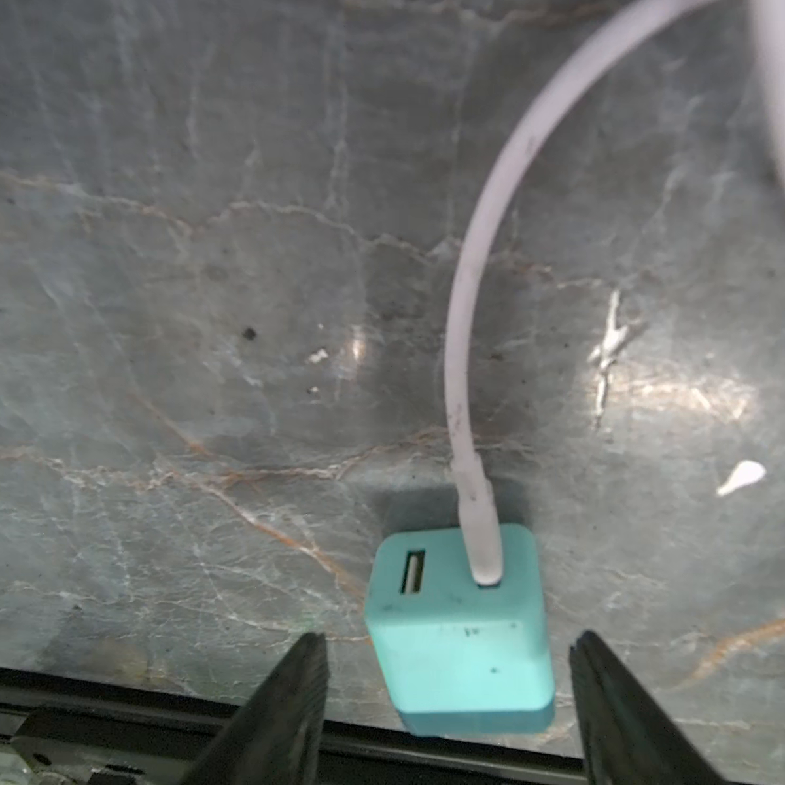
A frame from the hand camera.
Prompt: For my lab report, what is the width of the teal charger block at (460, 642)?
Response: 1.5 inches or so.

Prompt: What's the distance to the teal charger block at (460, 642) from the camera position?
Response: I'd estimate 3.7 inches.

